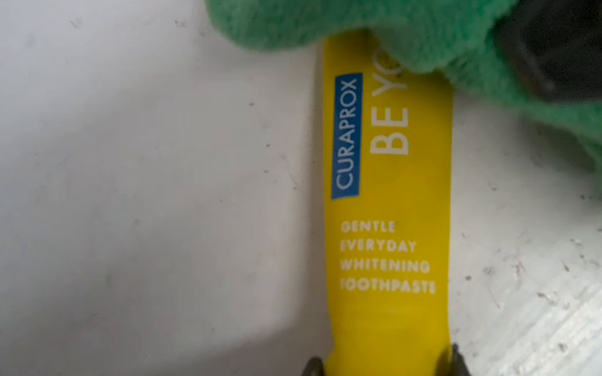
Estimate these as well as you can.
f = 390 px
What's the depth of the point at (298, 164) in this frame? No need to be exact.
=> It's 11 centimeters away.
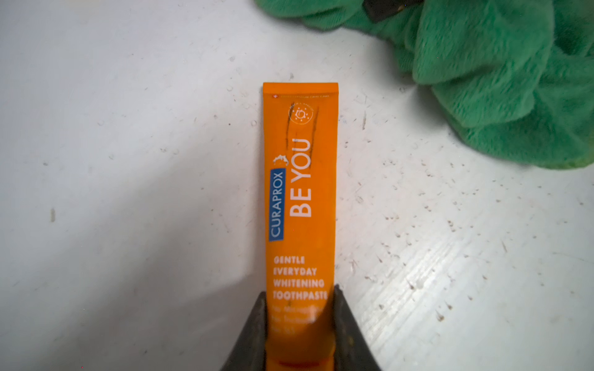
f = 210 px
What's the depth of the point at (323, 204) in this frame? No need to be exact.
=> It's 9 centimeters away.
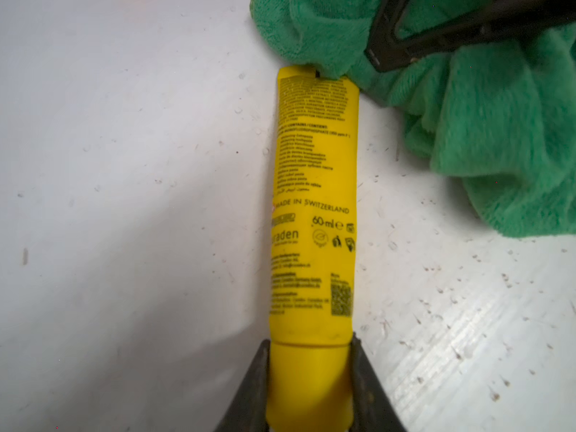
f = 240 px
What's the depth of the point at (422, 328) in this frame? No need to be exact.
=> It's 9 centimeters away.
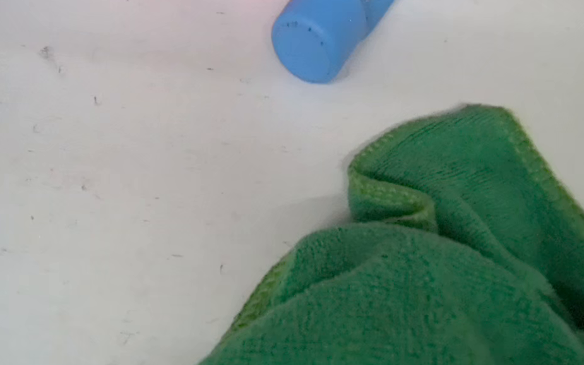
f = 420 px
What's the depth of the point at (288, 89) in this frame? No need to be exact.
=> It's 16 centimeters away.
